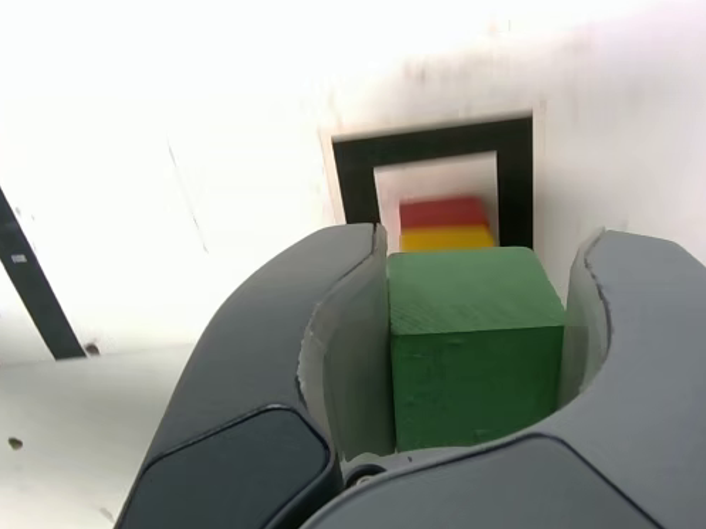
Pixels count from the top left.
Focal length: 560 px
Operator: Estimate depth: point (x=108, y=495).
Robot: 39.7 centimeters.
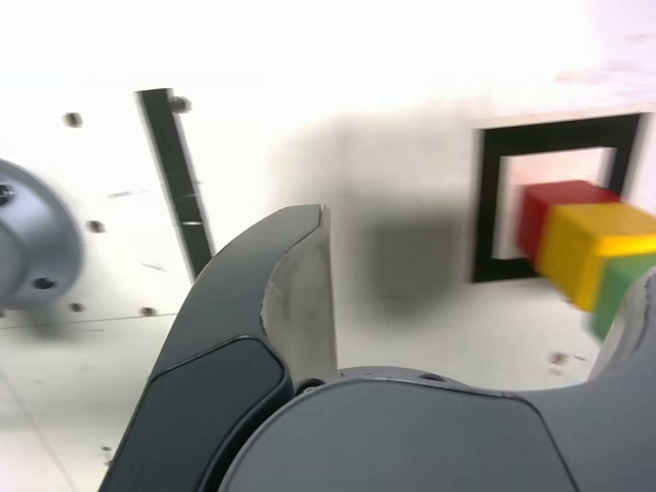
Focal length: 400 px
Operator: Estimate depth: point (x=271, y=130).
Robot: 23.0 centimeters.
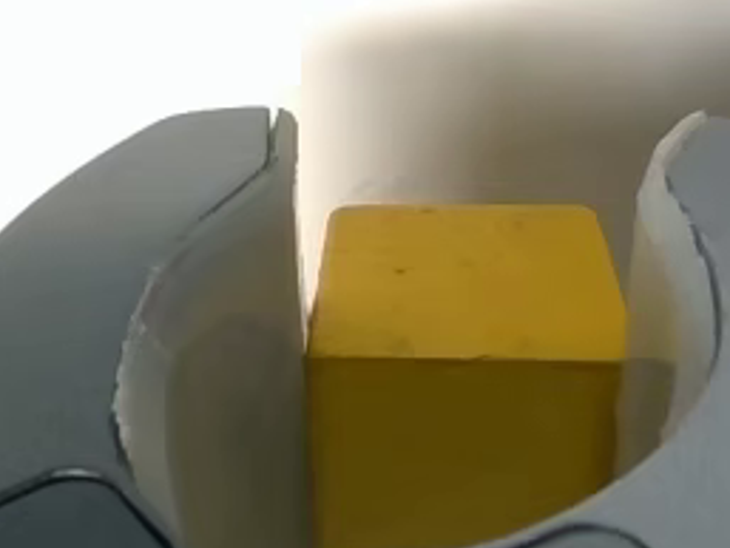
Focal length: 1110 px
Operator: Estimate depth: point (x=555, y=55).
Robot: 19.7 centimeters.
